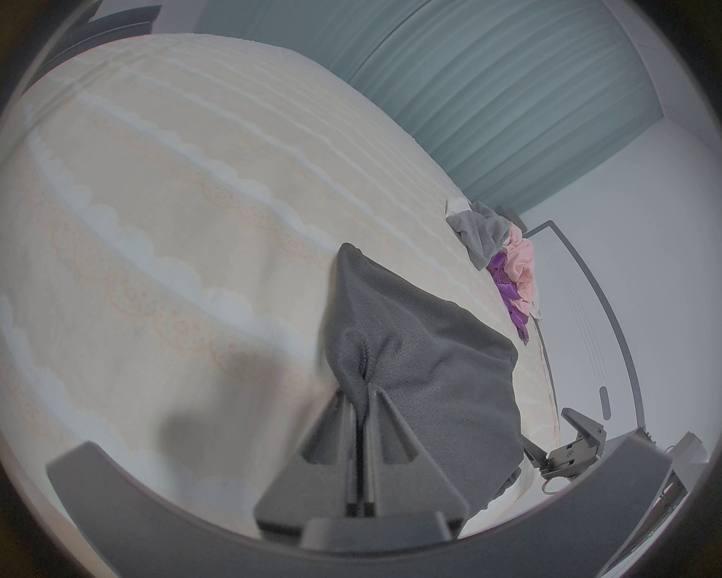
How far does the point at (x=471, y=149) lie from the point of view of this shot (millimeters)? The camera is 1104mm from the point at (x=471, y=149).
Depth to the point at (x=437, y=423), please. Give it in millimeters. Close to 121mm.
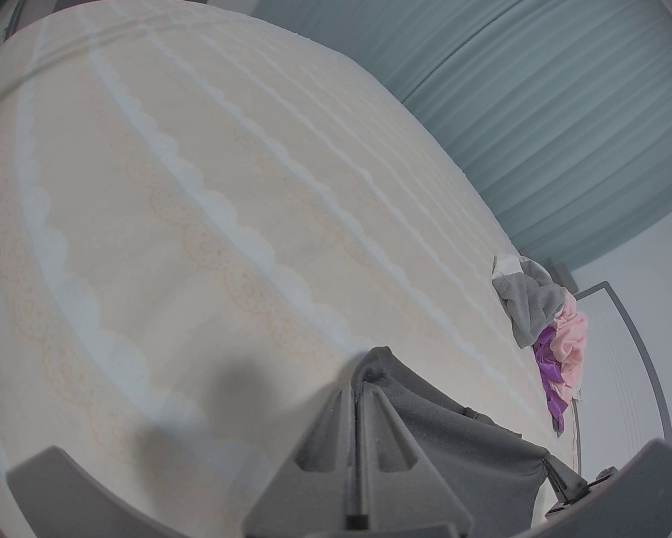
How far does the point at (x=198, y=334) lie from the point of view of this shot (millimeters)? The camera is 76mm from the point at (x=198, y=334).
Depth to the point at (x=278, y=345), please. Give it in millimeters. Close to 92mm.
